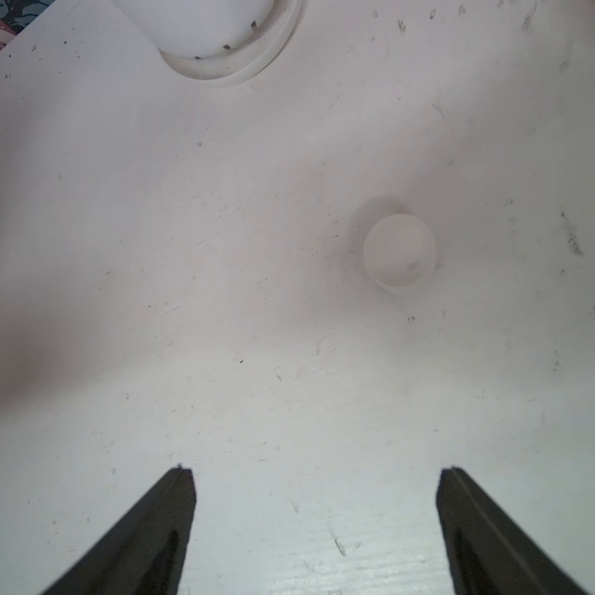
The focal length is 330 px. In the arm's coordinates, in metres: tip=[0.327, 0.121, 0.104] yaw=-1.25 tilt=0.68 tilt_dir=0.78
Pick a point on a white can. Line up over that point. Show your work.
White can: pixel (398, 251)
Spot straight below the gripper: (372, 417)
Offset right in the image: about 0.020 m
Offset up in the image: about 0.077 m
Image right, in the arm's axes = (cos(yaw), sin(yaw)) = (cos(-1.25), sin(-1.25)) = (0.315, -0.949)
Image up, in the arm's axes = (-sin(yaw), cos(yaw)) = (0.949, 0.315)
Move = offset right * image right + offset up * image up = 0.020 * (0.315, -0.949) + 0.077 * (0.949, 0.315) = (0.079, 0.005) m
Target = tip + move = (0.327, 0.121) + (0.079, 0.005) = (0.406, 0.126) m
Distance to move = sqrt(0.079^2 + 0.005^2) = 0.079 m
Already lined up (within 0.02 m)? 0.079 >= 0.02, so no
